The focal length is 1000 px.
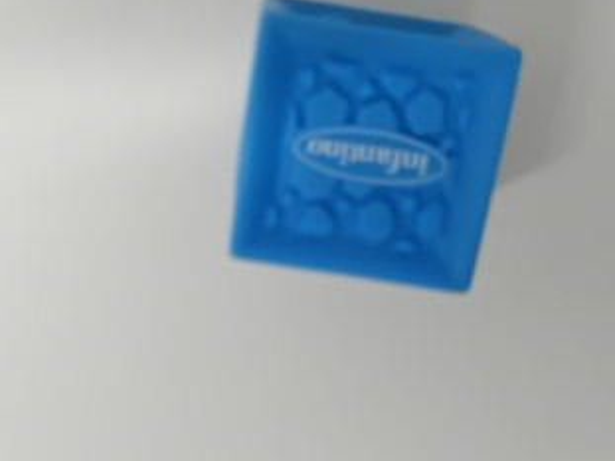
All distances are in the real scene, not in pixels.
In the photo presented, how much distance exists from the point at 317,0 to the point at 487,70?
0.199 ft

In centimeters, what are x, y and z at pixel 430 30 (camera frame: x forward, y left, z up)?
(22.0, -2.7, 4.4)

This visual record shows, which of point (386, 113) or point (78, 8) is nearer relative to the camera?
point (386, 113)

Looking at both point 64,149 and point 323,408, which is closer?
point 64,149

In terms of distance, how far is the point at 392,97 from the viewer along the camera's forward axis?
0.209 m

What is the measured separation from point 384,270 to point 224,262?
0.210 feet

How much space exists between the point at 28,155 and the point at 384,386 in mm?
115

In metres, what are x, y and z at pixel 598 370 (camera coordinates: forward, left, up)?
(0.281, -0.080, -0.039)

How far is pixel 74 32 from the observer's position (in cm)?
25.0

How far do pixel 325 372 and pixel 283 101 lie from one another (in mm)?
97

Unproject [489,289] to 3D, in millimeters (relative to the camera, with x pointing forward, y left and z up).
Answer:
(273, -49, -16)

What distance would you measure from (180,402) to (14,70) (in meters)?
0.101

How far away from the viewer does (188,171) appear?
261 mm

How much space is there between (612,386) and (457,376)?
1.69 inches

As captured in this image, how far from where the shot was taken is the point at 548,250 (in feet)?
0.886

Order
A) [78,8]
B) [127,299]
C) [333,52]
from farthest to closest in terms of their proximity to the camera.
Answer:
[127,299] > [78,8] > [333,52]

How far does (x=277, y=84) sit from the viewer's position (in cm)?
20.7

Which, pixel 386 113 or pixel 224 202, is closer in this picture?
pixel 386 113

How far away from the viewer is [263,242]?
0.215m

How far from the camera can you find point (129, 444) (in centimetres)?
28.3

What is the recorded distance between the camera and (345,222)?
21.5 centimetres

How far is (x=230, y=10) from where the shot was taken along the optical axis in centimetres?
24.9

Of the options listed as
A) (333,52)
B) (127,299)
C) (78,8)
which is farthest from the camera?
(127,299)
